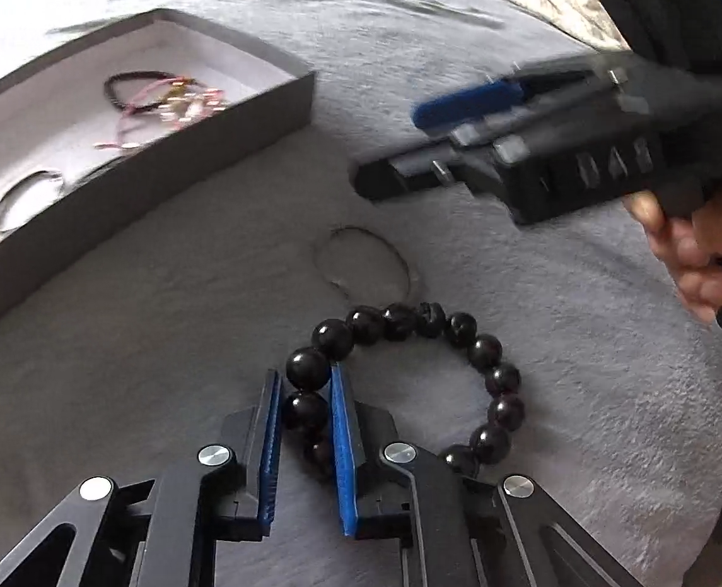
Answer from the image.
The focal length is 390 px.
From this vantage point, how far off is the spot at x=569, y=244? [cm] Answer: 19.4 cm.
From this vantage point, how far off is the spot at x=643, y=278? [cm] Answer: 19.4 cm.
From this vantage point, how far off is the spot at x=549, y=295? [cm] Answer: 17.2 cm.
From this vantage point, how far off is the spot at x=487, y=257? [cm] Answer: 17.8 cm.
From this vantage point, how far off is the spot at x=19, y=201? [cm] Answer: 14.5 cm.
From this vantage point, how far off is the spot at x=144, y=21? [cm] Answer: 22.3 cm.
